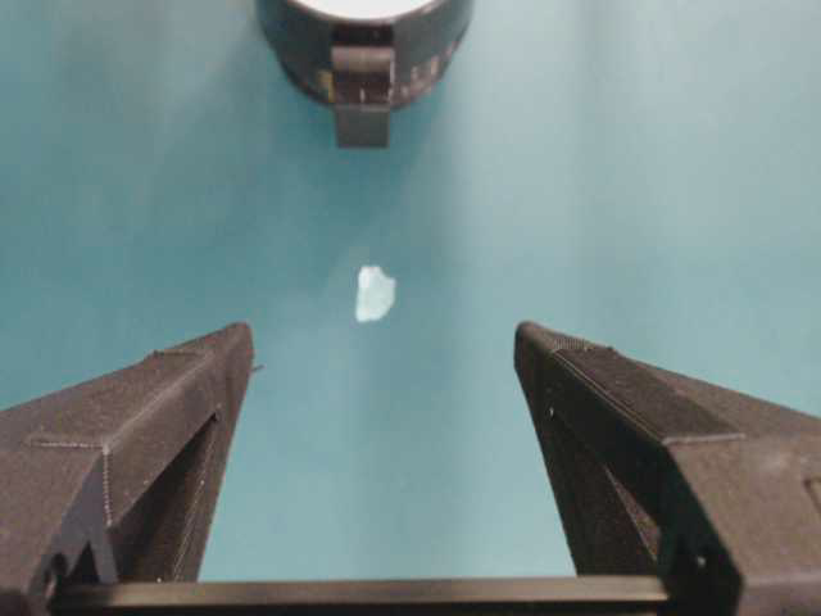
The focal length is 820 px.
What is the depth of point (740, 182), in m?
0.276
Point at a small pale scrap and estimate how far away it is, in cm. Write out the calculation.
Location: (377, 288)
Opposite edges: (374, 321), (378, 267)
Apparent size = √((378 - 374)² + (321 - 267)²) = 54 px
Real size ≈ 1.8 cm
Distance from the camera = focal length × real size / apparent size = 820 × 1.8 / 54 = 27.3 cm
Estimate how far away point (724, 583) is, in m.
0.079
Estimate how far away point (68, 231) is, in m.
0.264
